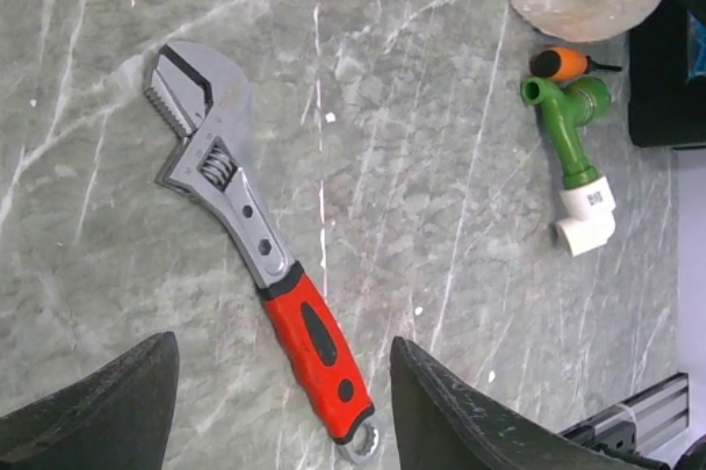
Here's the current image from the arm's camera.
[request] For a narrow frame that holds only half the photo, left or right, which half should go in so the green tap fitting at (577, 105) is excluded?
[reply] left
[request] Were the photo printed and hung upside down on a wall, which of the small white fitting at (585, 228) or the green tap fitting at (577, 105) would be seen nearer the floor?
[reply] the green tap fitting
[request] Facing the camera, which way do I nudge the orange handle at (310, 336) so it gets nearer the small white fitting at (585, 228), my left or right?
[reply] left
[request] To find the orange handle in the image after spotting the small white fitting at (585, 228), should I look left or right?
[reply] left
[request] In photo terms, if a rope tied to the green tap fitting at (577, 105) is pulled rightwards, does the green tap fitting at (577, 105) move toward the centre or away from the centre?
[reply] away from the centre
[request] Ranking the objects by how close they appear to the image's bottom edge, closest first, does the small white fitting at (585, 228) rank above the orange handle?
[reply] no
